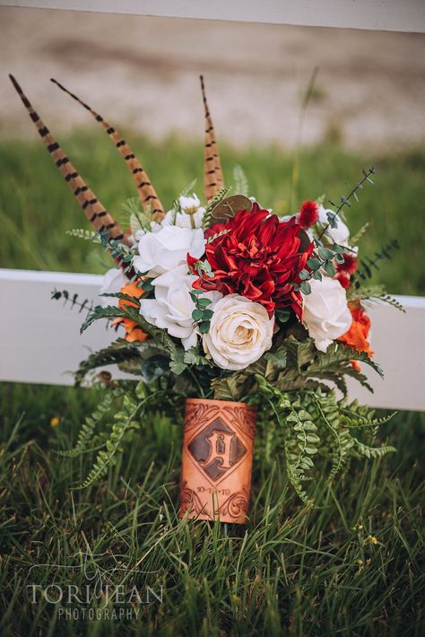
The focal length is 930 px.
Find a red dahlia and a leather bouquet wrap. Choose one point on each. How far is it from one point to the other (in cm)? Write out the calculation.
Red dahlia: pixel (258, 258), depth ≈ 100.6 cm
Leather bouquet wrap: pixel (217, 459), depth ≈ 108.6 cm
Gap in the image plane ≈ 23.4 cm
Depth gap = 108.6 - 100.6 = 8.0 cm
Distance = sqrt(gap in the image plane^2 + depth gap^2) = sqrt(23.4^2 + 8.0^2) = 24.7 cm
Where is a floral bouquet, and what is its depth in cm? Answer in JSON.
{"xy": [229, 328], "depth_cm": 100.1}
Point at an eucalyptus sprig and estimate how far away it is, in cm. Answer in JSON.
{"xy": [347, 200], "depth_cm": 110.0}
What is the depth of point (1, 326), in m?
1.282
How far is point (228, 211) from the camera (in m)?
1.049
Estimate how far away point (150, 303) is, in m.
1.042
